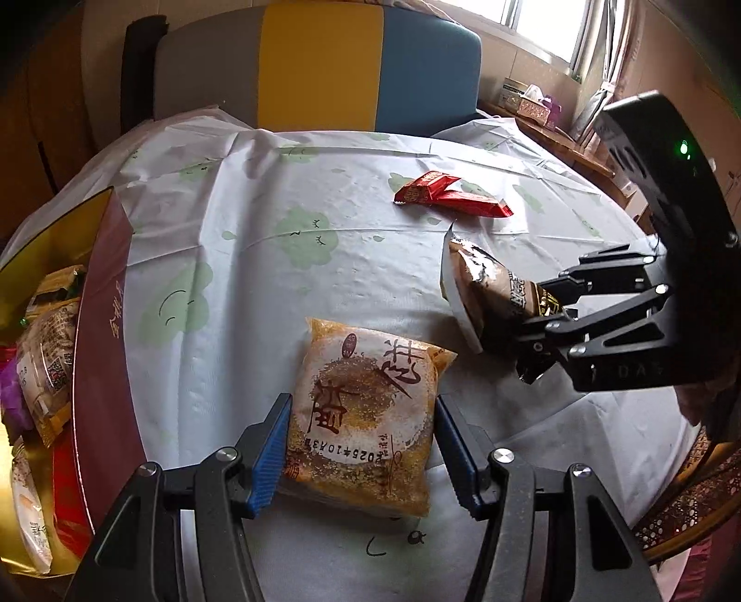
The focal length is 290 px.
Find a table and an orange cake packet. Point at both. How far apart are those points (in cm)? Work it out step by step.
Table: pixel (260, 222), depth: about 20.3 cm
Orange cake packet: pixel (366, 417), depth: about 10.5 cm
Offset in the image plane: about 14.1 cm
Depth offset = 20.3 - 10.5 = 9.8 cm
Straight-line distance = sqrt(offset in the image plane^2 + depth offset^2) = sqrt(14.1^2 + 9.8^2) = 17.2 cm
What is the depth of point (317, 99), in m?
0.668
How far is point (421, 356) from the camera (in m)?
0.118
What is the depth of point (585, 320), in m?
0.098
